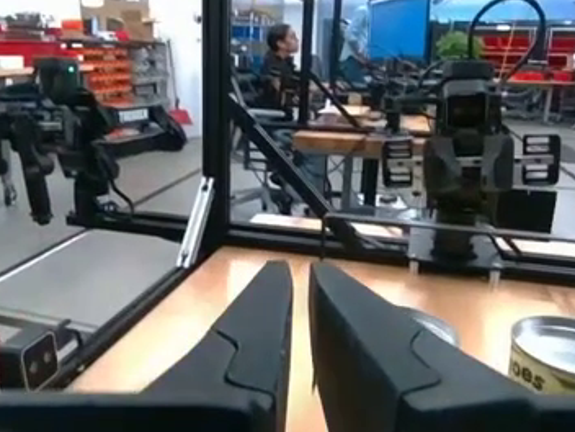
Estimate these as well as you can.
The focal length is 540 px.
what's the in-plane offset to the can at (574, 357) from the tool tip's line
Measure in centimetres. Right 15.9 centimeters, down 11.7 centimeters
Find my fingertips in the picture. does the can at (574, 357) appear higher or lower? Lower
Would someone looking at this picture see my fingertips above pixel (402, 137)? No
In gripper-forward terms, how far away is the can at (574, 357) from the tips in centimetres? 13.6 centimeters
